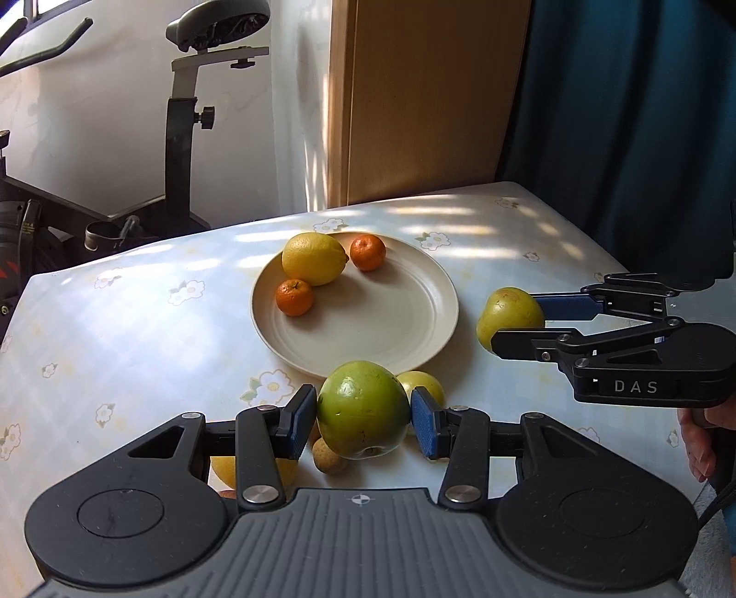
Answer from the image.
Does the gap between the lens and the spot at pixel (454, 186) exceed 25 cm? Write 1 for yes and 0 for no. 1
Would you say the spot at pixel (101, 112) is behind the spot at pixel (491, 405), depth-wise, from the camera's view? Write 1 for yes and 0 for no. 1
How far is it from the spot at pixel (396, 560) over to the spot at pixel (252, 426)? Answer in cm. Approx. 6.0 cm.
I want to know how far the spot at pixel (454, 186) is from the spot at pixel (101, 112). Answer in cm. Approx. 95.0 cm.
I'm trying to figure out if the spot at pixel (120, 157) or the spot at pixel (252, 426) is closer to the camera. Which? The spot at pixel (252, 426).
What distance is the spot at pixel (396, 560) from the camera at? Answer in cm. Approx. 4.5 cm.
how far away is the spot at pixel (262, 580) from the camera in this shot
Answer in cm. Approx. 3.9 cm.
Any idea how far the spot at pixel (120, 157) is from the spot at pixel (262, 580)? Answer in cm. Approx. 110.0 cm.
